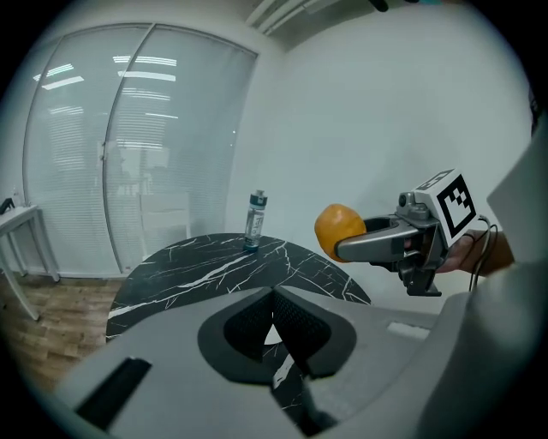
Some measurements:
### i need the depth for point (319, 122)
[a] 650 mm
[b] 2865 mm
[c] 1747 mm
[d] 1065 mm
[a] 650 mm

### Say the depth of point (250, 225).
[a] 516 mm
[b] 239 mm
[a] 516 mm

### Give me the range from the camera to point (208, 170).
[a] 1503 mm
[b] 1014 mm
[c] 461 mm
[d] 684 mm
[b] 1014 mm

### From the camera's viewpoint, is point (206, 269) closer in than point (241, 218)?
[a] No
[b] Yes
[b] Yes

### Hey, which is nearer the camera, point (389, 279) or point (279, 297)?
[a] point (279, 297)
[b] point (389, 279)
[a] point (279, 297)

